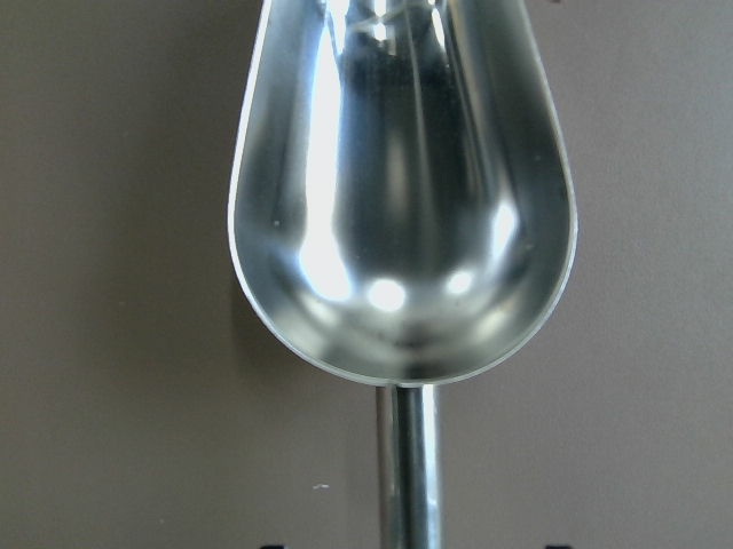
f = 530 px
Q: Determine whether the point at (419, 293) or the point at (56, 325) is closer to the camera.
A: the point at (419, 293)
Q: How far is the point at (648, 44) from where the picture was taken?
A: 18.6cm
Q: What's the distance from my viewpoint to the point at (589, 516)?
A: 19.7cm
